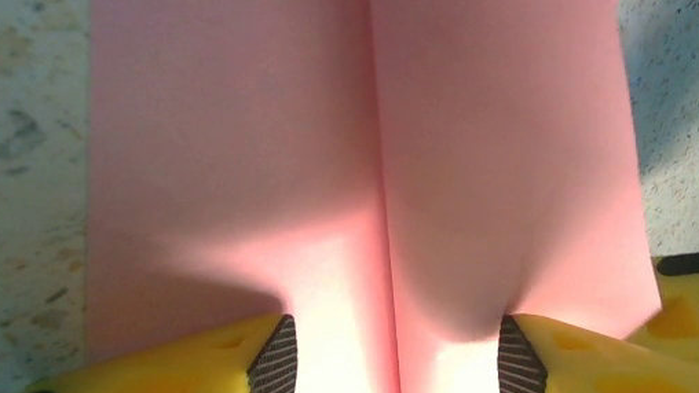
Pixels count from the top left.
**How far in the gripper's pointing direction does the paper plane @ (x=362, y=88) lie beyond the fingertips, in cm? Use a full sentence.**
The forward offset of the paper plane @ (x=362, y=88) from the gripper's fingertips along the tool axis is 0.7cm.

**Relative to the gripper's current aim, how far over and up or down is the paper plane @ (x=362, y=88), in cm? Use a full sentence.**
The in-plane displacement between the gripper axis and the paper plane @ (x=362, y=88) amounts to 0.5cm to the left and 4.4cm up.

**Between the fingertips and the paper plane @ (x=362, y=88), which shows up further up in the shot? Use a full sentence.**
The paper plane @ (x=362, y=88) is further up in the shot.

